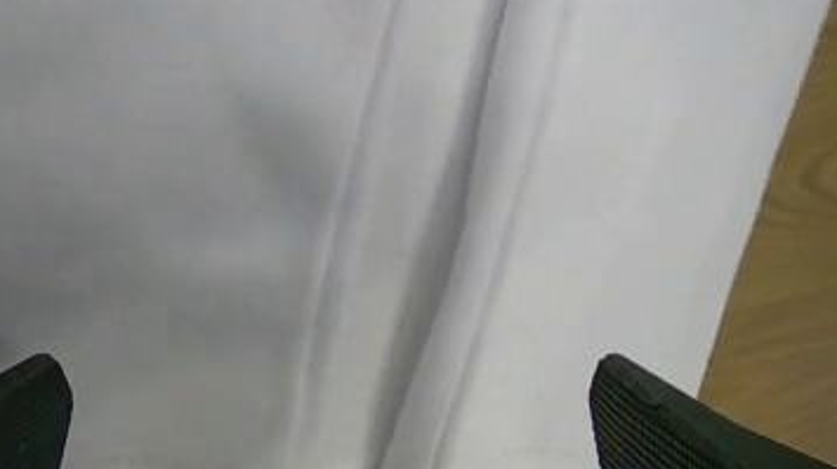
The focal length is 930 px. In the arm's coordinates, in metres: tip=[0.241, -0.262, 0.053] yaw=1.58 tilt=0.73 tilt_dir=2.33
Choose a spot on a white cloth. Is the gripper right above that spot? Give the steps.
White cloth: pixel (137, 83)
Where the gripper would land: (213, 286)
Error right in the image ≈ -0.012 m
Error up in the image ≈ 0.041 m
Image right, in the arm's axes = (cos(yaw), sin(yaw)) = (cos(1.58), sin(1.58)) = (-0.009, 1.000)
Image up, in the arm's axes = (-sin(yaw), cos(yaw)) = (-1.000, -0.009)
Move = error right * image right + error up * image up = -0.012 * (-0.009, 1.000) + 0.041 * (-1.000, -0.009) = (-0.041, -0.012) m
Target = tip + move = (0.241, -0.262) + (-0.041, -0.012) = (0.200, -0.274) m
Length of the move = sqrt((-0.041)^2 + (-0.012)^2) = 0.043 m
Lined up (within 0.02 m)? 0.043 >= 0.02, so no
